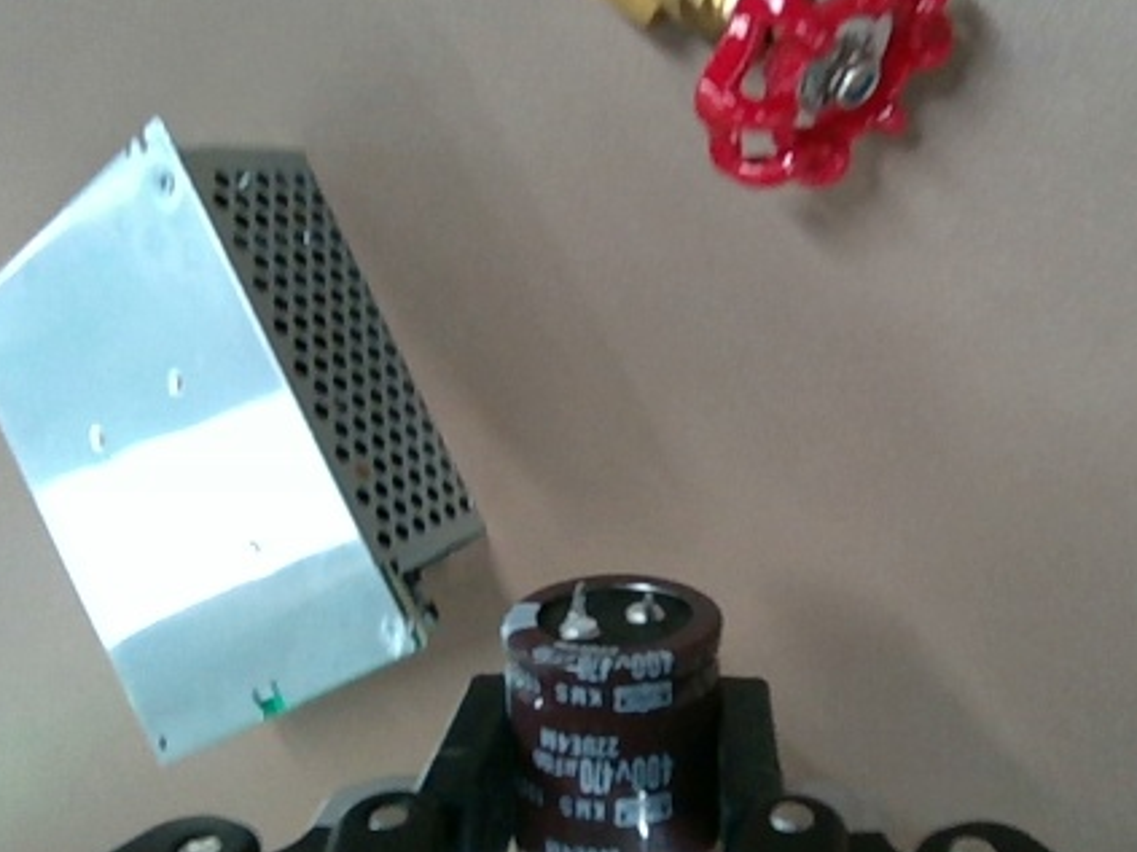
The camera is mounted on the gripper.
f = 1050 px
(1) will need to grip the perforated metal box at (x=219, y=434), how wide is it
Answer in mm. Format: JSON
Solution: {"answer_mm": 103}
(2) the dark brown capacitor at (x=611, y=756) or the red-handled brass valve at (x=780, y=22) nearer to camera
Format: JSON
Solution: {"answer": "dark brown capacitor"}
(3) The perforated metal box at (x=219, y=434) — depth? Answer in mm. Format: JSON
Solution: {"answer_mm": 235}
